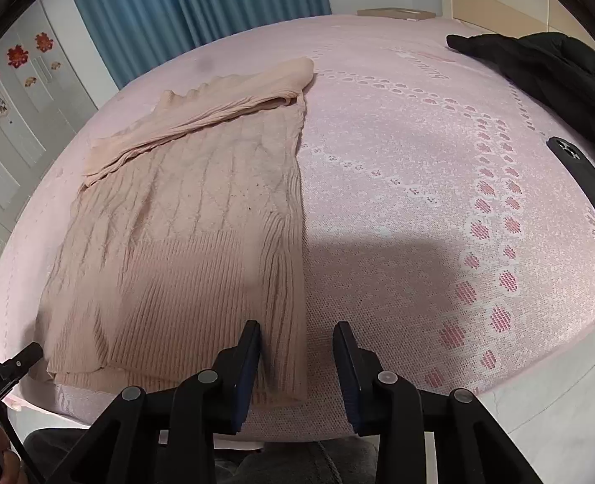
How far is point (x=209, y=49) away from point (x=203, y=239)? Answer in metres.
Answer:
I'd say 1.177 m.
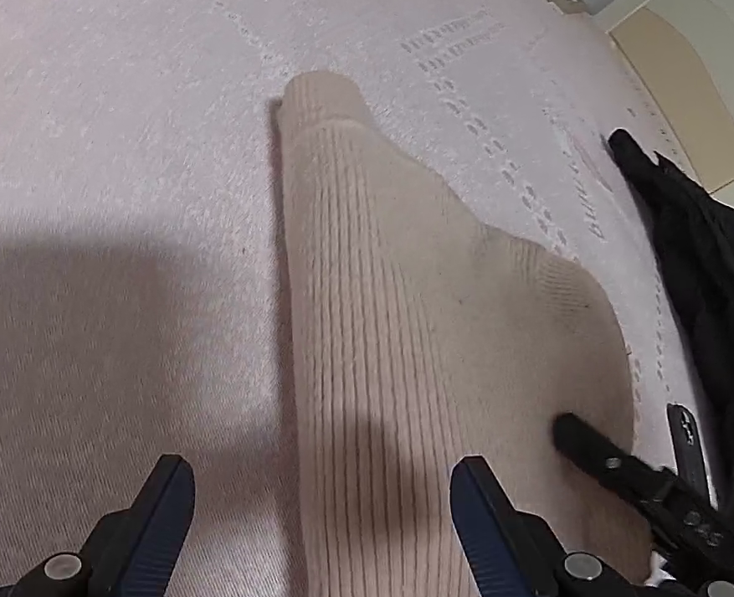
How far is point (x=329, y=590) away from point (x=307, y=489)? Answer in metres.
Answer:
I'd say 0.037 m.
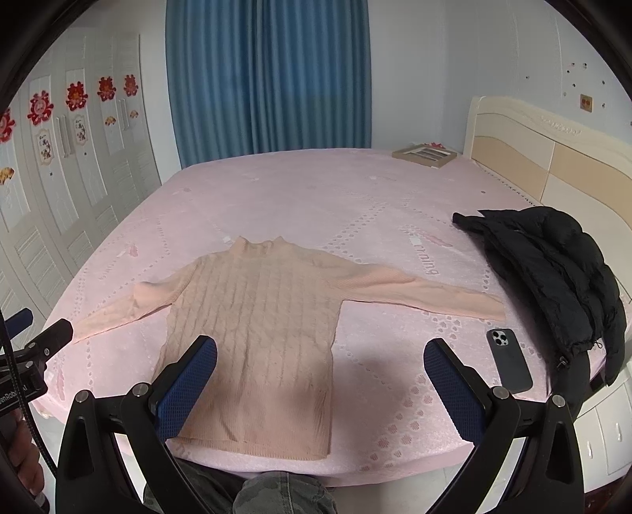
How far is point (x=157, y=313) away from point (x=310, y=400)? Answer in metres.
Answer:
I'd say 0.393 m.
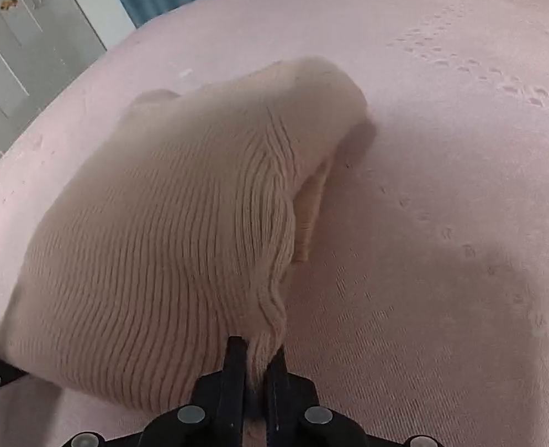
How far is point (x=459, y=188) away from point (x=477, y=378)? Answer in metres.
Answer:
I'd say 0.114 m.
